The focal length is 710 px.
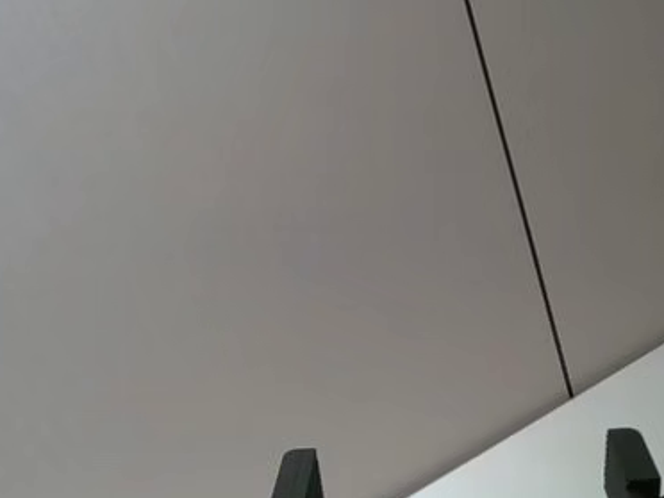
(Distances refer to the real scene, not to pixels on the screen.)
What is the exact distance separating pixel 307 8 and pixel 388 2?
0.058 metres

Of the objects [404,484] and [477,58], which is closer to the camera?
[477,58]

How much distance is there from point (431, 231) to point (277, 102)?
150 millimetres

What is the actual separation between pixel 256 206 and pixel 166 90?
9.3cm

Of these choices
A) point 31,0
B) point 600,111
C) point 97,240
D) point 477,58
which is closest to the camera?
point 31,0

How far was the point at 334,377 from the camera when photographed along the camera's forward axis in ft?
1.721

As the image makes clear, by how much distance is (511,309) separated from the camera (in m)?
0.568

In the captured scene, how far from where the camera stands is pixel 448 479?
21.06 inches

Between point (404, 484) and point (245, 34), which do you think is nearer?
point (245, 34)

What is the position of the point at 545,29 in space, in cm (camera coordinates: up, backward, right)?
(17.1, -52.5, 16.6)

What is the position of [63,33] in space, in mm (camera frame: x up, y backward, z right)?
(126, -429, -155)

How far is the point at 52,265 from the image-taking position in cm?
45.2

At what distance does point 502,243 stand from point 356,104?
165mm

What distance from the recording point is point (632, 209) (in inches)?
23.12

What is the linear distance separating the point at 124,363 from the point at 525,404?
0.325 metres

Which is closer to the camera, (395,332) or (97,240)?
(97,240)

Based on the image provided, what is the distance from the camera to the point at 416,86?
50.4 centimetres

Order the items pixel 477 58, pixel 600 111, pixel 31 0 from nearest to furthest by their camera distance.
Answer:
1. pixel 31 0
2. pixel 477 58
3. pixel 600 111

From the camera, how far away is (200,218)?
0.475 metres

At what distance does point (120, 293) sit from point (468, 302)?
0.256 metres

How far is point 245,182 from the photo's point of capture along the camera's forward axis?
479 mm

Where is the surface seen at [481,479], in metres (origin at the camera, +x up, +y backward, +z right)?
(-0.172, -0.521, 0.112)

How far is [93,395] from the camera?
1.542ft
